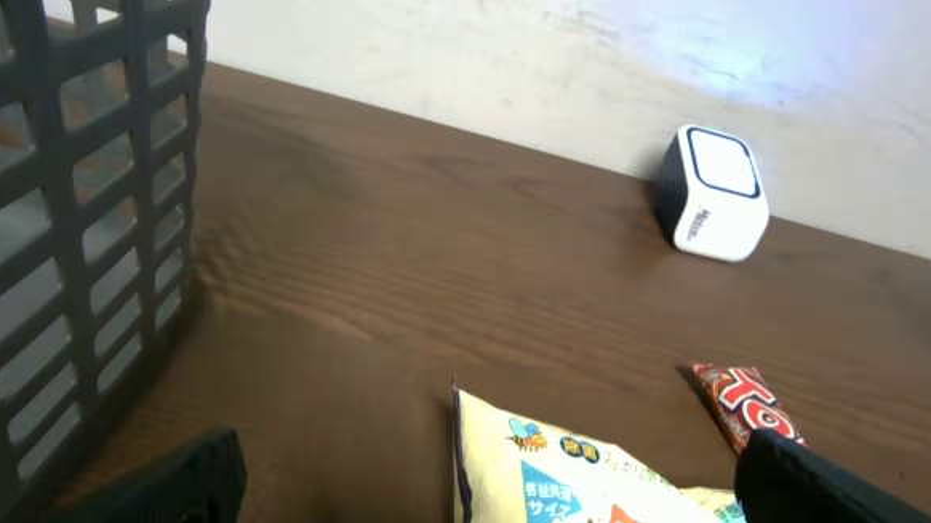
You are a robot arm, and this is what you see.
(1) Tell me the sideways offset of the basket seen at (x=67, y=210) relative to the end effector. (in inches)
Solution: 4 inches left
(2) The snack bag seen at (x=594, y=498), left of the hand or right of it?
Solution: Right
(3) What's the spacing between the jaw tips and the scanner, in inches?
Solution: 18 inches
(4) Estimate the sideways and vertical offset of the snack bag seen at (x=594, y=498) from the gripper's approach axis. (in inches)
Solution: 2 inches right and 4 inches down
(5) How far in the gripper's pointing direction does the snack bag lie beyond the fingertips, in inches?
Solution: 3 inches
